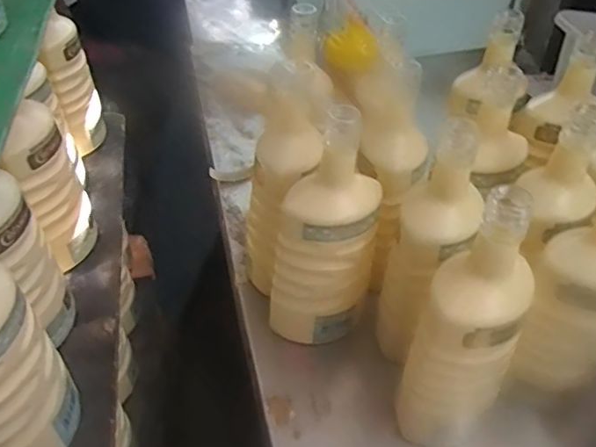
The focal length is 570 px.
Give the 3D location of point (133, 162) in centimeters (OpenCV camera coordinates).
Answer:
(-46.6, -17.1, 158.0)

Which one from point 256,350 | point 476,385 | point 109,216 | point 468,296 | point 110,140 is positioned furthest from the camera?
point 110,140

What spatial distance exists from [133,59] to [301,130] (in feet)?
4.108

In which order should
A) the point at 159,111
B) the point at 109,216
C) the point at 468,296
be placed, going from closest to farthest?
the point at 468,296 < the point at 109,216 < the point at 159,111

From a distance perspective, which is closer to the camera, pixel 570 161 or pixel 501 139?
pixel 570 161

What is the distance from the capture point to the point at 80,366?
55.5 centimetres

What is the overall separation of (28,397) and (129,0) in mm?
1375

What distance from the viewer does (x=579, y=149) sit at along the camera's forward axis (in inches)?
19.52

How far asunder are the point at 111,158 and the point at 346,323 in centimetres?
42.5

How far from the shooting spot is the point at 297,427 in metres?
0.538

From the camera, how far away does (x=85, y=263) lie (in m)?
0.656

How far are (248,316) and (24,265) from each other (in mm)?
235

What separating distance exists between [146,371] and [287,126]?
0.516 metres

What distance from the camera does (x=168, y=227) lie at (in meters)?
1.389

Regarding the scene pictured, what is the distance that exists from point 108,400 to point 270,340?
0.557 ft

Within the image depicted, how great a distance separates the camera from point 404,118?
560 millimetres

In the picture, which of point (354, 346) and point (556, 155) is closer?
point (556, 155)

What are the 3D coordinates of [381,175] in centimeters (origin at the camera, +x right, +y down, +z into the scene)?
(8.3, -4.9, 56.8)

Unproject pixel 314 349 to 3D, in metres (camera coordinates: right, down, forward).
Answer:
(0.017, 0.135, 0.618)

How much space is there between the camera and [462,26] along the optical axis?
104.7 cm

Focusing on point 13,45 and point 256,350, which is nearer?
point 13,45

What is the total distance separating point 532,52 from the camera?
1036 mm

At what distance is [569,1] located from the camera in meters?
0.950
